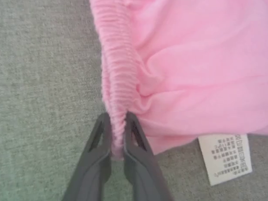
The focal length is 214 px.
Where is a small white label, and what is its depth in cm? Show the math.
Position in the image: (225, 158)
Endpoints: (221, 134), (233, 179)
Span in pixels = √((233 - 221)² + (179 - 134)²) = 47 px
Actual span ≈ 2.5 cm
Distance from the camera = focal length · actual span / span in pixels = 214 · 2.5 / 47 = 11.4 cm
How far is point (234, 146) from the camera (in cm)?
11.6
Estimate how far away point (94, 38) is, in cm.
12.1
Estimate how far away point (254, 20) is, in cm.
13.6
